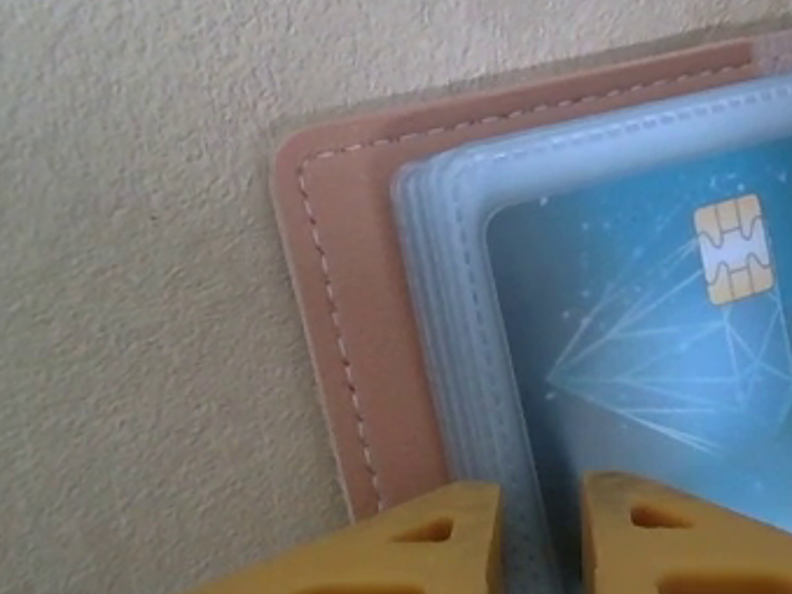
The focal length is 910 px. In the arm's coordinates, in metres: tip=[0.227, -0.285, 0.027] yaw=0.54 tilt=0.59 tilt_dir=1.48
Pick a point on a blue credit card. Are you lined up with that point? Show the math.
Blue credit card: pixel (702, 330)
Spot straight below the gripper: (532, 512)
Error right in the image ~ 0.019 m
Error up in the image ~ 0.019 m
Image right, in the arm's axes = (cos(yaw), sin(yaw)) = (cos(0.54), sin(0.54)) = (0.858, 0.514)
Image up, in the arm's axes = (-sin(yaw), cos(yaw)) = (-0.514, 0.858)
Move = error right * image right + error up * image up = 0.019 * (0.858, 0.514) + 0.019 * (-0.514, 0.858) = (0.007, 0.026) m
New position = tip + move = (0.227, -0.285) + (0.007, 0.026) = (0.234, -0.259) m
Distance to move = sqrt(0.007**2 + 0.026**2) = 0.027 m
Lined up (within 0.02 m)? 0.027 >= 0.02, so no
